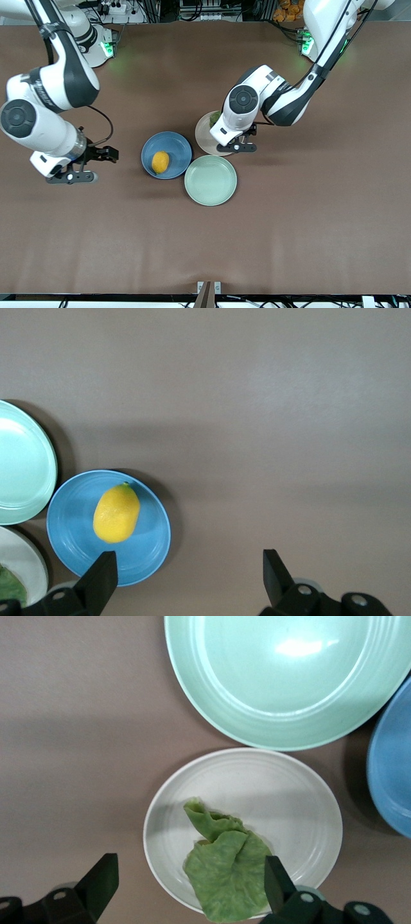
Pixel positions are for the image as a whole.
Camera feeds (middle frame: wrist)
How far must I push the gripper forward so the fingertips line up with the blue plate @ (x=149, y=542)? 23.2 centimetres
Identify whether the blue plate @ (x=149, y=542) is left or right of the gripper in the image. left
